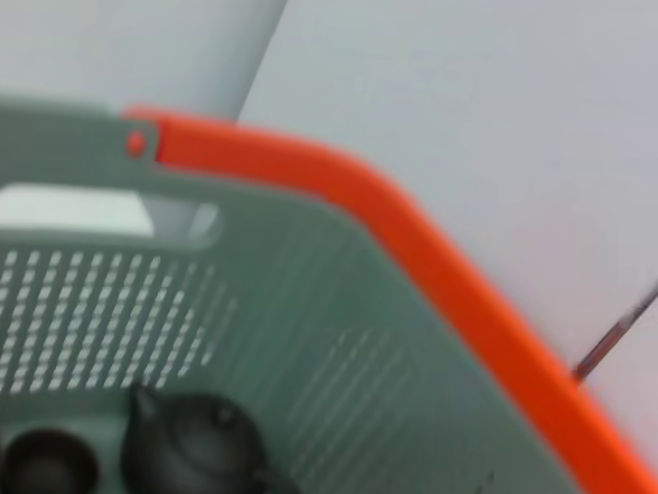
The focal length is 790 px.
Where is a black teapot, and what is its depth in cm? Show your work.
Location: (196, 471)
Edge pixels: (121, 453), (278, 473)
Size in the image = √((278 − 121)² + (473 − 453)²) = 158 px
Real size ≈ 8.4 cm
Distance = focal length × real size ÷ size in the image = 790 × 8.4 ÷ 158 = 42.0 cm
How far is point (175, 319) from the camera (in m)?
0.417
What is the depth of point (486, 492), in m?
0.335
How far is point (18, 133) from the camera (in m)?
0.306
